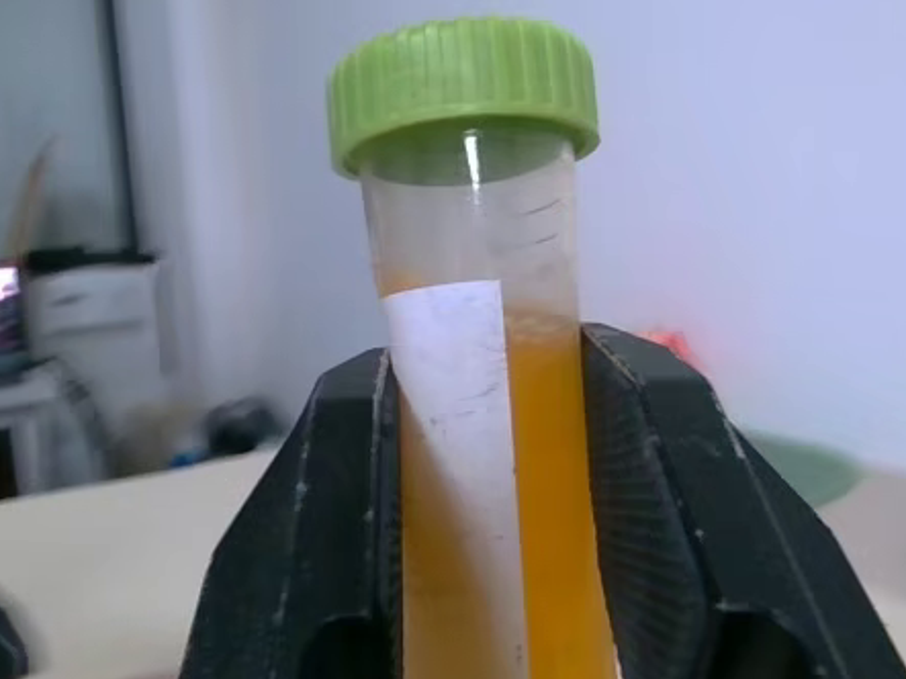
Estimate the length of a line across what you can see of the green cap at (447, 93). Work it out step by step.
Actual size ≈ 3.0 cm
Endpoints: (327, 103), (592, 82)
Apparent size = √((592 - 327)² + (103 - 82)²) = 266 px
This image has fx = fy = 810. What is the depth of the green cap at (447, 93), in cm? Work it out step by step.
Depth = focal length × actual size / apparent size = 810 × 3.0 / 266 = 9.1 cm
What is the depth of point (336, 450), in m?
0.07
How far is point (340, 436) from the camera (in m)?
0.07
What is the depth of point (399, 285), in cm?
9.1
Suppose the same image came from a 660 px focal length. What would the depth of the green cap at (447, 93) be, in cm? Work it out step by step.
Depth = focal length × actual size / apparent size = 660 × 3.0 / 266 = 7.4 cm
